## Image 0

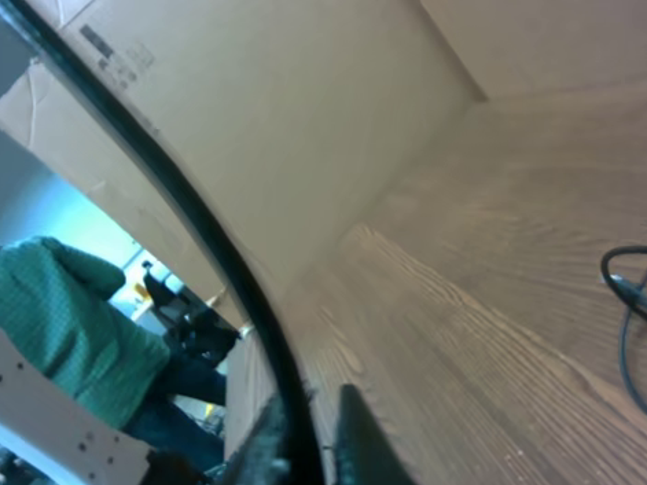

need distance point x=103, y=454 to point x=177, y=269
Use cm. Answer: 65.2 cm
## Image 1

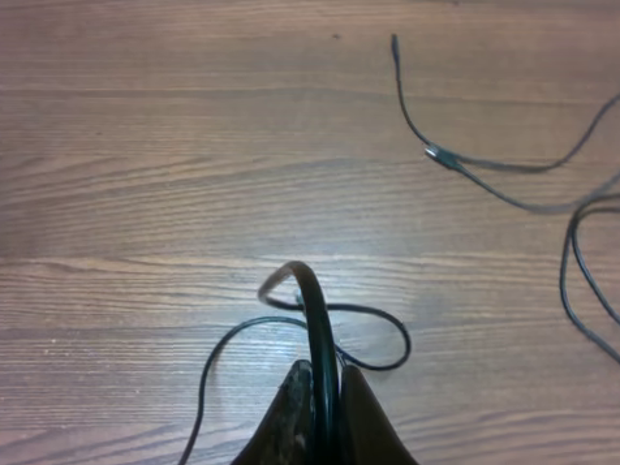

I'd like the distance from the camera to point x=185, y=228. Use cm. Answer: 47.1 cm
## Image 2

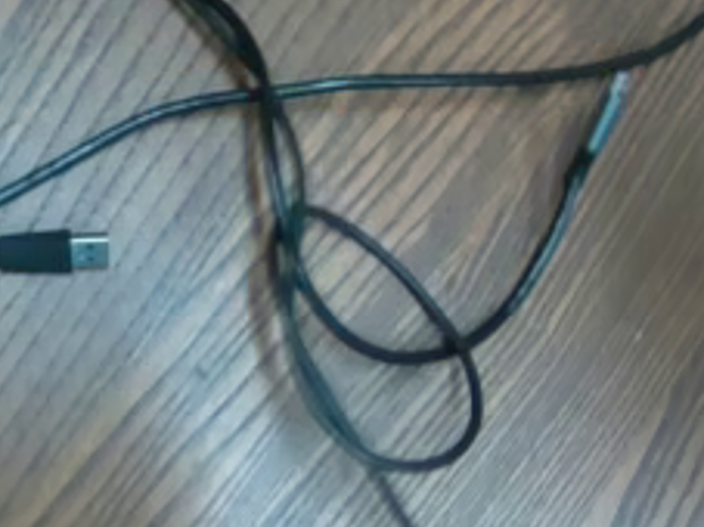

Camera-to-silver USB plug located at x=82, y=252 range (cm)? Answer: 34.0 cm
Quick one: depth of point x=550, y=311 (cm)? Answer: 39.0 cm
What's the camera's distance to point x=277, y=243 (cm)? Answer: 36.5 cm
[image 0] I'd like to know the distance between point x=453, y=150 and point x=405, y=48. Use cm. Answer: 28.7 cm
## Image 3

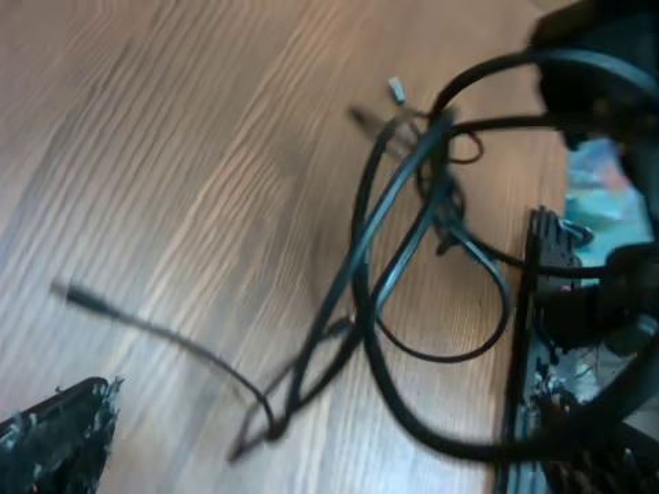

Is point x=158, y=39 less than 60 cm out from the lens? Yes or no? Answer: yes
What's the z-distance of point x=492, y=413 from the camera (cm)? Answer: 45.6 cm
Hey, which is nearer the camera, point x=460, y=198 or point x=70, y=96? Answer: point x=70, y=96
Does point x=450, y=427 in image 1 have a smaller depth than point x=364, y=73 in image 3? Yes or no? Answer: yes
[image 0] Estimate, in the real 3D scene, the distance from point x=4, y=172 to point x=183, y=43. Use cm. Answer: 390.1 cm
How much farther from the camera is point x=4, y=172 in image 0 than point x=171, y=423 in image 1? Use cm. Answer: 351.8 cm
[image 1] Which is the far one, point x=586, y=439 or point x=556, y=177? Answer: point x=556, y=177
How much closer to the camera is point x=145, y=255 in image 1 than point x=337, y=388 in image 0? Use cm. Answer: 13.6 cm
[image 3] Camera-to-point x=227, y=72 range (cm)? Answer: 44.0 cm
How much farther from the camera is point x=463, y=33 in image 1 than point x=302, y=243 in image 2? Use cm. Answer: 20.2 cm
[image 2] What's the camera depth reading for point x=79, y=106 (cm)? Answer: 35.1 cm
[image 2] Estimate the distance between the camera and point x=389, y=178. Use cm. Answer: 37.9 cm
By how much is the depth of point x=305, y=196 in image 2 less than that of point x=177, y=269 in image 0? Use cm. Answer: 65.6 cm
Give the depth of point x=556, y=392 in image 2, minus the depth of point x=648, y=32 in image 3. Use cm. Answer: 24.3 cm
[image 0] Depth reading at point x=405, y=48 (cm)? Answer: 100.6 cm
